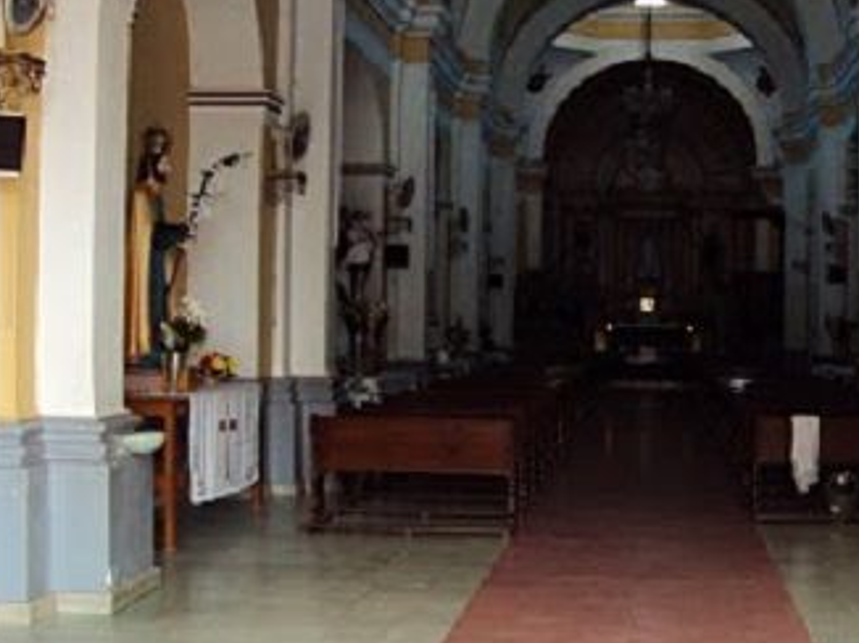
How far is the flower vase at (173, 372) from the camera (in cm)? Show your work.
Edges: (172, 351), (177, 393)
True size ≈ 25.7 cm
Apparent size = √((177 - 172)² + (393 - 351)²) = 42 px
Focal length ≈ 1460 px
Depth = focal length · true size / apparent size = 1460 · 25.7 / 42 = 893.4 cm
